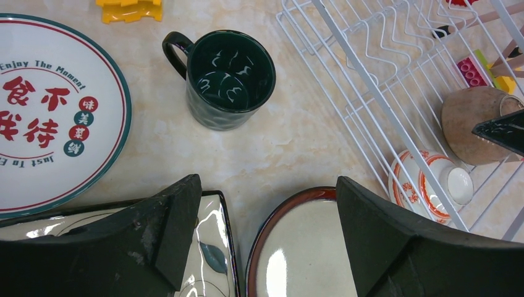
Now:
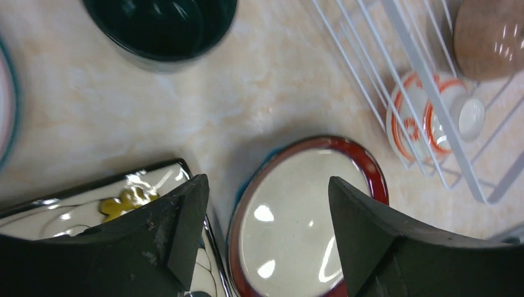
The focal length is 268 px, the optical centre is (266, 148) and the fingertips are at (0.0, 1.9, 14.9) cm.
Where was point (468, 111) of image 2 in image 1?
[456, 179]
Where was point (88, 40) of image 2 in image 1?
[173, 105]
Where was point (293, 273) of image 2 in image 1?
out of view
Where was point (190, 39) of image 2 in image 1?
[242, 103]
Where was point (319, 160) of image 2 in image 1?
[330, 210]
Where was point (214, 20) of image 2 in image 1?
[257, 95]
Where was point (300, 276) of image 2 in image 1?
out of view
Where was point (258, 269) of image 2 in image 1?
out of view
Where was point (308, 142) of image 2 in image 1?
[320, 191]
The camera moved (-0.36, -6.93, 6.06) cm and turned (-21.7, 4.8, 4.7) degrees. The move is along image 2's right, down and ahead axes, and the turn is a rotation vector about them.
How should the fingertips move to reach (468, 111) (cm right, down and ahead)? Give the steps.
In image 1: (456, 179)
Lens distortion: small
With the camera's turn undone = (456, 179) rotated by (21.7, -4.8, -4.7) degrees = (428, 62)
Disparity in y = 62 - 111 = -49 px
Pixels from centre = 62 - 148 = -86 px
Depth = (focal length * move down - pixels from centre * move ahead) / disparity = (268 * (-6.93) - (-86) * 6.06) / (-49) = (-1857.24 - (-521.16)) / (-49) = -1336.08 / (-49) = 27.3 cm
Right of the camera: about 20.9 cm
Down from the camera: about -3.8 cm
Offset = (right, down, depth) - fingertips = (20.9, -3.8, 27.3) - (0.0, 1.9, 14.9) = (20.9, -5.7, 12.4) cm
Between the fingers? no
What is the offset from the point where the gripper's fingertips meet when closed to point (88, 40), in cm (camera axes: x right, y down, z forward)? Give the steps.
In image 1: (173, 105)
Lens distortion: small
With the camera's turn undone = (173, 105) rotated by (21.7, -4.8, -4.7) degrees = (122, -5)
Disparity in y = -5 - 40 = -45 px
Pixels from centre = -5 - 148 = -153 px
Depth = (focal length * move down - pixels from centre * move ahead) / disparity = (268 * (-6.93) - (-153) * 6.06) / (-45) = (-1857.24 - (-927.18)) / (-45) = -930.06 / (-45) = 20.7 cm
Right of the camera: about -14.0 cm
Down from the camera: about -8.5 cm
Offset = (right, down, depth) - fingertips = (-14.0, -8.5, 20.7) - (0.0, 1.9, 14.9) = (-14.0, -10.4, 5.8) cm
Between the fingers? no
